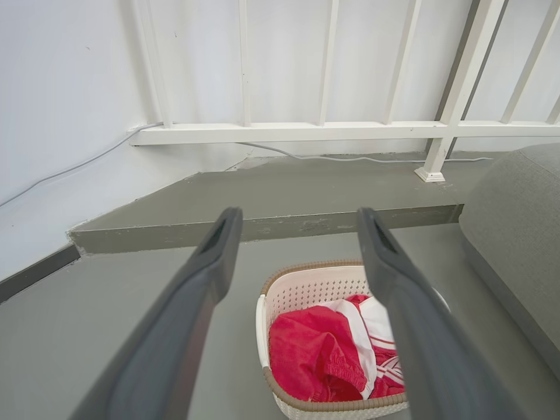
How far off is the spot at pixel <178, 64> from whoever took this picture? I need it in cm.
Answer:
70.9 cm
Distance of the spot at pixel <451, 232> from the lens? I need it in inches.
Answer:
31.8 in
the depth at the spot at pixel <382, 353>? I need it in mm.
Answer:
497 mm
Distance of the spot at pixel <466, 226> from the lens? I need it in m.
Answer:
0.643 m
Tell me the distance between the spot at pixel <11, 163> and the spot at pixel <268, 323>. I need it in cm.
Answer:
55.7 cm
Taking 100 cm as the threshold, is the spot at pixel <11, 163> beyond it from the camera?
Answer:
No
